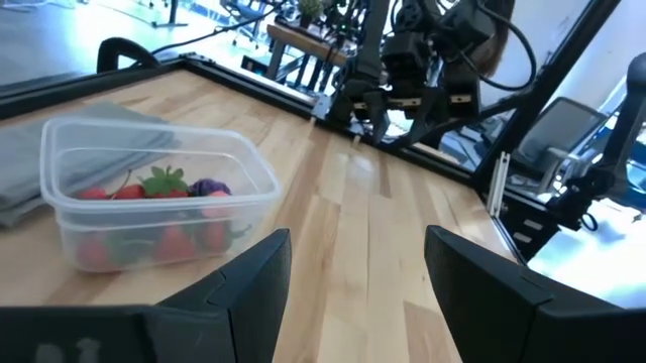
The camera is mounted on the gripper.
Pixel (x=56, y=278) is 0 mm above the tabletop.
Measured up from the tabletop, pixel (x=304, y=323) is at 0 mm.
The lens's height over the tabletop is 244 mm.
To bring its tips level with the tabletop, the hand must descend 181 mm.
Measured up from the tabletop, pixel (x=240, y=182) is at 47 mm.
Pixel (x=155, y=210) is 82 mm above the tabletop.
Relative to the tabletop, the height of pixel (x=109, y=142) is 65 mm.
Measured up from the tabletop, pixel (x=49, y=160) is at 85 mm.
